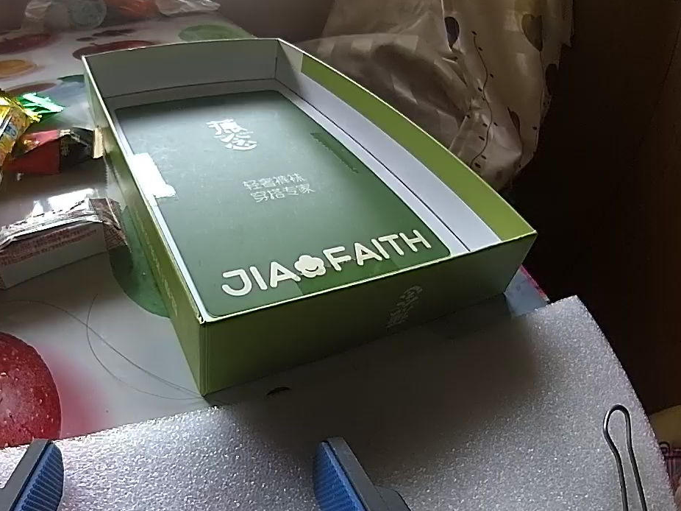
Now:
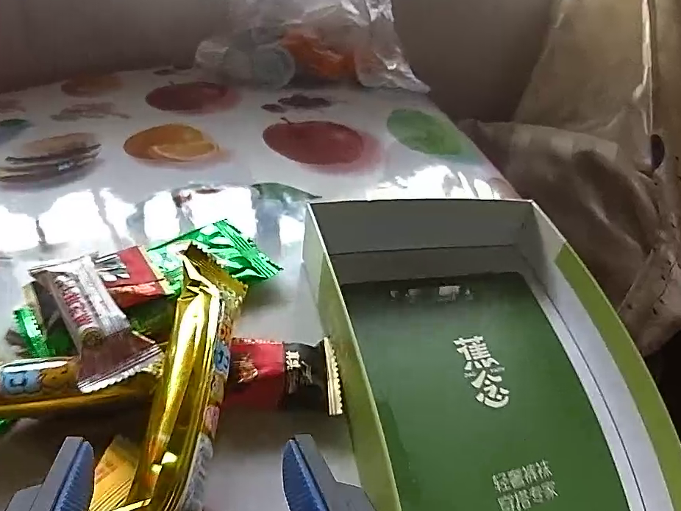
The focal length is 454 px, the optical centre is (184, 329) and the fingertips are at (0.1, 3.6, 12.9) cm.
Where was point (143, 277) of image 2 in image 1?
out of view
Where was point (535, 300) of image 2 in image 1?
[290, 102]
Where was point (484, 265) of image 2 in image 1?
[241, 87]
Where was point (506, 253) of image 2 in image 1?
[264, 81]
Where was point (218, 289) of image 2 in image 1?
[13, 105]
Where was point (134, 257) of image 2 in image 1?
out of view
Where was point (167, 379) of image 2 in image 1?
out of view
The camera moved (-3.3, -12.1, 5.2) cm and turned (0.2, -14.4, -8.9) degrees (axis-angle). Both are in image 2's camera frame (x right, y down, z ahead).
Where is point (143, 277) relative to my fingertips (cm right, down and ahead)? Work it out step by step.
Same point in image 1: out of view, so can't triangulate
Depth ≈ 21.7 cm
Right of the camera = (x - centre x) * depth / focal length = (143 - 184) * 21.7 / 454 = -2.0 cm
Down from the camera = (y - centre y) * depth / focal length = (277 - 329) * 21.7 / 454 = -2.5 cm
Offset = (right, down, depth) - fingertips = (-2.0, -2.5, 21.7) - (0.1, 3.6, 12.9) = (-2.1, -6.1, 8.8) cm
If I closed now, would that point be between the fingertips? no
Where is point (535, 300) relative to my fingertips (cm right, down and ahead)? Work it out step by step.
Same point in image 1: (290, 102)
Lens distortion: too large to triangulate
Depth ≈ 19.7 cm
Right of the camera ≈ 19.6 cm
Down from the camera ≈ -1.6 cm
Offset = (right, down, depth) - fingertips = (19.6, -1.6, 19.7) - (0.1, 3.6, 12.9) = (19.5, -5.2, 6.8) cm
If I closed now, would that point be between the fingertips? no
